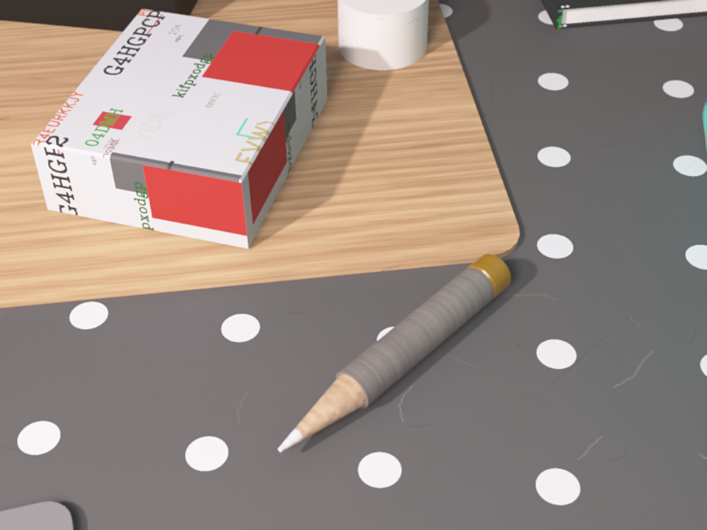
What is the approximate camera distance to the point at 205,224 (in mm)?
356

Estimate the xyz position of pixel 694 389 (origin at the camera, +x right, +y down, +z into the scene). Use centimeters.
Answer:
(9.6, 3.5, 31.8)

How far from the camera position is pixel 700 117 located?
412 millimetres

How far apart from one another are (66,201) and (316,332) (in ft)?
0.321

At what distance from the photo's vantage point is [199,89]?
1.227 ft

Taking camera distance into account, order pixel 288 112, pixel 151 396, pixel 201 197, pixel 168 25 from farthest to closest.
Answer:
pixel 168 25
pixel 288 112
pixel 201 197
pixel 151 396

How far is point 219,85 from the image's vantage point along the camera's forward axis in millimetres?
376

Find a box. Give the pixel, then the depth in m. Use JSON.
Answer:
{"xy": [185, 126], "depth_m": 0.359}

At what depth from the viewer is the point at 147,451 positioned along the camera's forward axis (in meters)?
0.304

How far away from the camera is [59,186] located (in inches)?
14.33

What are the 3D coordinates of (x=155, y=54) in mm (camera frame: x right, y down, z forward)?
(-69, -73, 390)

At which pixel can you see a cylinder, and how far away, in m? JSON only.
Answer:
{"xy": [383, 32], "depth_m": 0.421}

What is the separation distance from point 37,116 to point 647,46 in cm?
23.8

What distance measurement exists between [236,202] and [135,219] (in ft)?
0.131

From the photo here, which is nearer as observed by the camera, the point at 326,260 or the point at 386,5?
the point at 326,260

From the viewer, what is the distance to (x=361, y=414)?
1.025ft

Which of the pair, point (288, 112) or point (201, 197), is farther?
point (288, 112)

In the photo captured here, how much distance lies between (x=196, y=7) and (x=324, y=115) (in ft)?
0.310

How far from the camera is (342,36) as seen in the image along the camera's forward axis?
43.3cm
